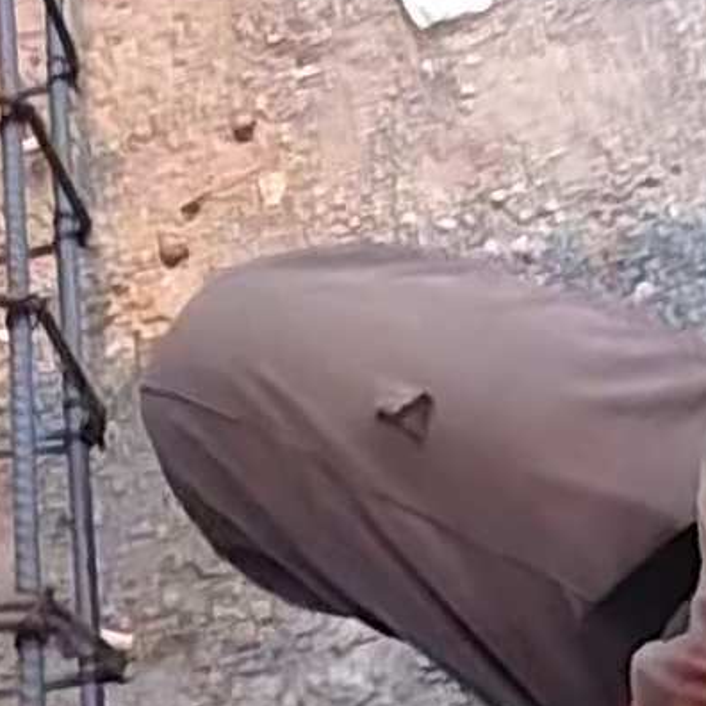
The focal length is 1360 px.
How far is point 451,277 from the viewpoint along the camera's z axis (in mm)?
556

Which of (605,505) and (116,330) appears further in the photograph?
(116,330)

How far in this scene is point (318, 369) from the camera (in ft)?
1.697

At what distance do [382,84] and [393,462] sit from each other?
0.496 m

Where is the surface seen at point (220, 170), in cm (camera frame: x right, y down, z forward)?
(-9.1, -12.6, 93.2)

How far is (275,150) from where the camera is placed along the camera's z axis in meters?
0.937

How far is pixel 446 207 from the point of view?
2.998ft

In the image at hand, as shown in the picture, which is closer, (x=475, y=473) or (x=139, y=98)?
(x=475, y=473)

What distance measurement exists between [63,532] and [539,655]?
39.3 centimetres

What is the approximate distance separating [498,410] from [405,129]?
1.527 ft

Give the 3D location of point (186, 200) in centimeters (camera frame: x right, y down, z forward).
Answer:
(-11.3, -10.4, 92.4)

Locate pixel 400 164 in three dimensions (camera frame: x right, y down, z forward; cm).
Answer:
(3.3, -13.0, 93.3)

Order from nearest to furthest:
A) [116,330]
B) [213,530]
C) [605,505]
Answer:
[605,505], [213,530], [116,330]

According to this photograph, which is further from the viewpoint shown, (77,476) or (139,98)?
(139,98)

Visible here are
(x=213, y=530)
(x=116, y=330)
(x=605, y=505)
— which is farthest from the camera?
(x=116, y=330)

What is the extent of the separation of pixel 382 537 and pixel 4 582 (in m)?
0.377

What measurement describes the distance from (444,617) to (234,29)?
573 mm

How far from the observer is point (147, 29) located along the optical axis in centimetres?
98.3

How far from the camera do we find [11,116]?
59.7cm

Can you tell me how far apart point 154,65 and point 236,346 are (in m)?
0.502

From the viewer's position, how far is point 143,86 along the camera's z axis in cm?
96.9

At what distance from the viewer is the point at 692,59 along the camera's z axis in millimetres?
942

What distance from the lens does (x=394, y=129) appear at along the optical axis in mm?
941
